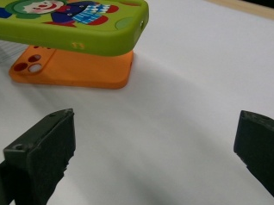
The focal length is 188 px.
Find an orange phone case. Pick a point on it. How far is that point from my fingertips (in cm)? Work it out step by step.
Where the fingertips would meet: at (150, 114), depth ≈ 11.2 cm
Orange phone case: at (76, 67), depth ≈ 23.6 cm
Forward = object depth - fingertip depth = 23.6 - 11.2 = 12.4 cm
Right of the fingertips ≈ -8.4 cm
Down from the fingertips ≈ -5.3 cm
Total distance = √(forward² + right² + down²) = √(12.4² + (-8.4)² + (-5.3)²) = 15.9 cm
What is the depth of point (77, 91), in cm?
22.6
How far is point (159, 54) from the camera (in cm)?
26.2
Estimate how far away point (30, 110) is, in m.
0.211
